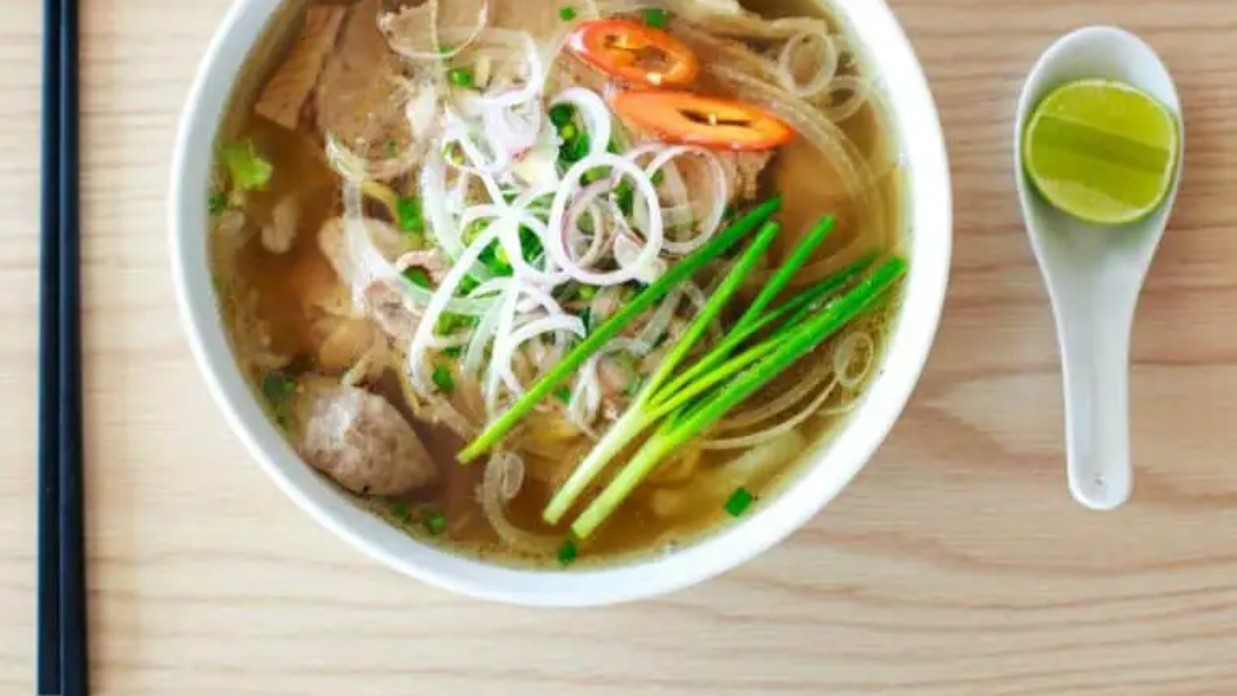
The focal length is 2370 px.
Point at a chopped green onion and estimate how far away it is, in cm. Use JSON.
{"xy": [735, 389], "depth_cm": 59.7}
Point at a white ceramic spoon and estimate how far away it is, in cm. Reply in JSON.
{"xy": [1095, 268], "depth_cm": 63.3}
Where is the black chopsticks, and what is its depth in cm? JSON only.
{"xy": [63, 273], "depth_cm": 63.0}
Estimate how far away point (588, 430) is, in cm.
61.6
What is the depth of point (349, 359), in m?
0.624
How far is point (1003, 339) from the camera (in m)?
0.636
